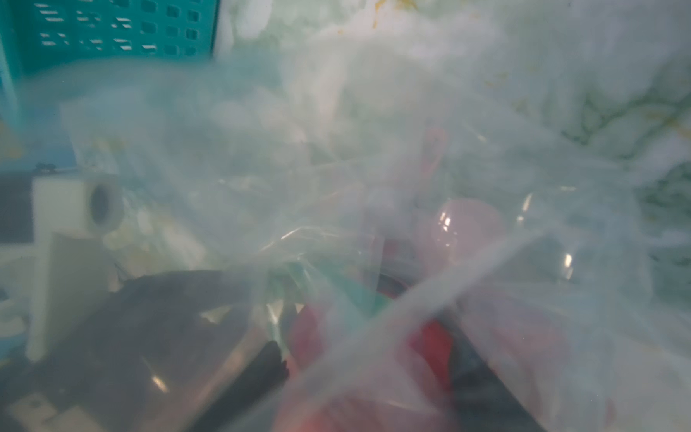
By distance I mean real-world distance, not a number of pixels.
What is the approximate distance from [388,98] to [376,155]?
0.090 feet

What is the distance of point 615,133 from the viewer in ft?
0.287

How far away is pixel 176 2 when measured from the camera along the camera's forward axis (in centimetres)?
15.6

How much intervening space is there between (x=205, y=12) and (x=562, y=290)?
0.249 metres

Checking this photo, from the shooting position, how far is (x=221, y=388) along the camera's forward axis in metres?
0.159

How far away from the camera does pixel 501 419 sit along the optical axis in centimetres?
6.2

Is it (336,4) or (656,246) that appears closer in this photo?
(656,246)

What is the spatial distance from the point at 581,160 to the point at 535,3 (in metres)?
0.058

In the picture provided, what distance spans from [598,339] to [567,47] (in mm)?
109

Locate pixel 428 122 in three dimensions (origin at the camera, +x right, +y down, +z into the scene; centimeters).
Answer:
(4.0, -4.2, 12.2)

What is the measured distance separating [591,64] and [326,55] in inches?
4.62

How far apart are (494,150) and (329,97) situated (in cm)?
9.1

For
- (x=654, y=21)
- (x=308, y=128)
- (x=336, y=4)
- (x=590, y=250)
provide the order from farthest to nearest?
(x=308, y=128) > (x=336, y=4) > (x=590, y=250) > (x=654, y=21)

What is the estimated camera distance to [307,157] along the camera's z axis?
0.554 feet

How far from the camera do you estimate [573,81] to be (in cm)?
9.0

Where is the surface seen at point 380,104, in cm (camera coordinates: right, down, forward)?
(1.9, -5.4, 13.2)

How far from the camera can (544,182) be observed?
10.3 cm

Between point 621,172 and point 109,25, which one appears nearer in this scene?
point 621,172

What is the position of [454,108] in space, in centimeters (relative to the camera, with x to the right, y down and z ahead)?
(5.0, -4.5, 11.4)

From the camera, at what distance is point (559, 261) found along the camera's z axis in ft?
0.341

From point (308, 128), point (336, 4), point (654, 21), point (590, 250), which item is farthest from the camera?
point (308, 128)

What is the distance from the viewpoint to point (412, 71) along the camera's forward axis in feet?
0.393
